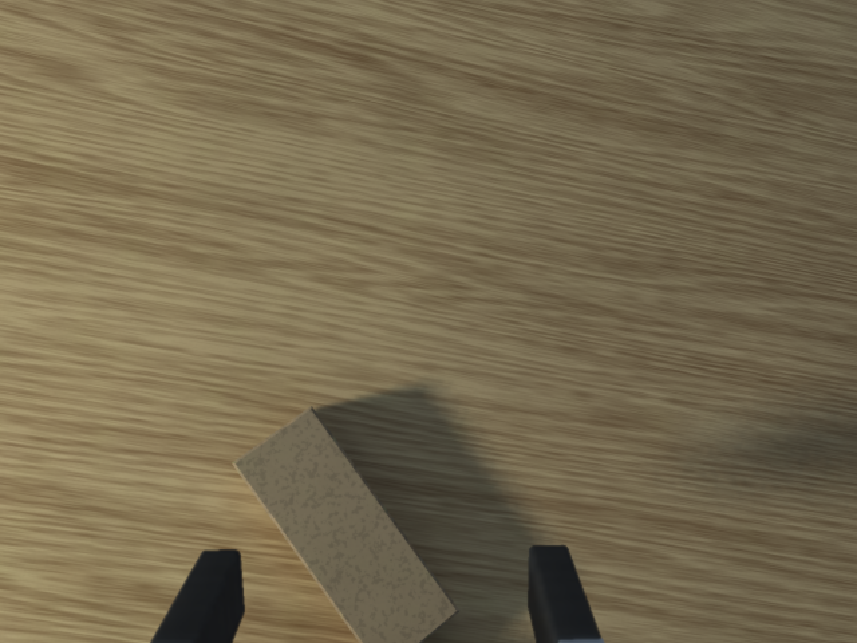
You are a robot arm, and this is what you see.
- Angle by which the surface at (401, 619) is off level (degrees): 0°
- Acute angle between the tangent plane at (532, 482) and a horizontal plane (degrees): 0°
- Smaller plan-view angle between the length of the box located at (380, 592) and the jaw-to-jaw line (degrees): 54°
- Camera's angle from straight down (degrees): 13°
